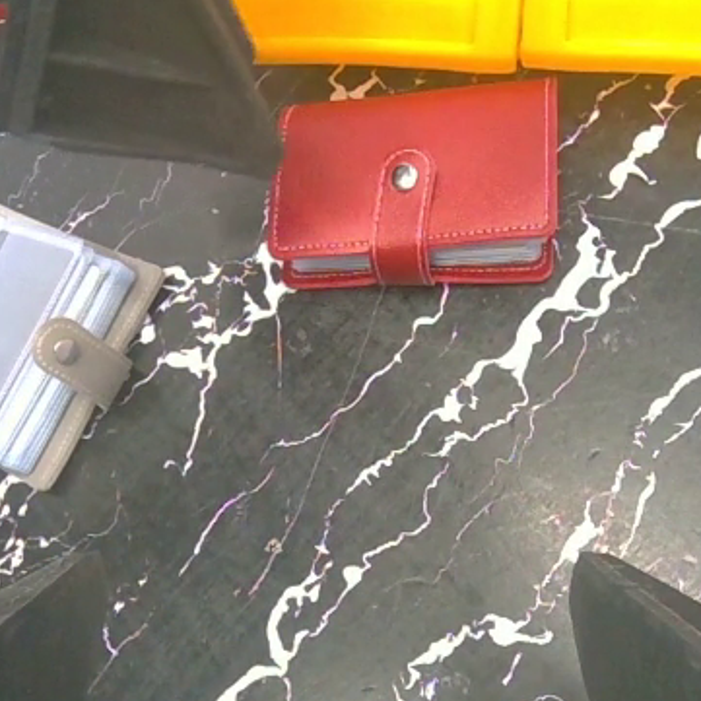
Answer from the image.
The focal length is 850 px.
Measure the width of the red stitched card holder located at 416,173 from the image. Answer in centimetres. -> 7.1 cm
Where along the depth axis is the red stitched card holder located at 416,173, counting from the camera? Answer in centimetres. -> 29.6 cm
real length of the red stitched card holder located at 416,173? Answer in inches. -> 4.0 in
